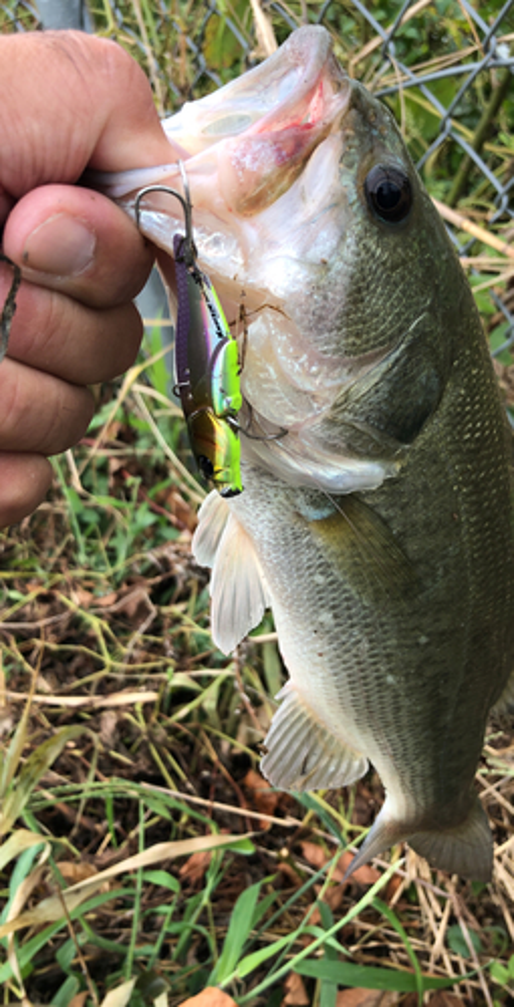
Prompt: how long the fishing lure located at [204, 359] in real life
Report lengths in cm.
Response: It's 7.5 cm long.

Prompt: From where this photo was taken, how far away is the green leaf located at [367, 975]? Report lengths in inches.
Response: Depth: 14.8 in.

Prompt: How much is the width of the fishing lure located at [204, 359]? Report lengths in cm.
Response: Looks like 1.4 cm.

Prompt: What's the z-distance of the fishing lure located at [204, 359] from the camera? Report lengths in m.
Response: Estimated at 0.206 m.

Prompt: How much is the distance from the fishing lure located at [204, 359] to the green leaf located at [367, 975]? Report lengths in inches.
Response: 11.3 in

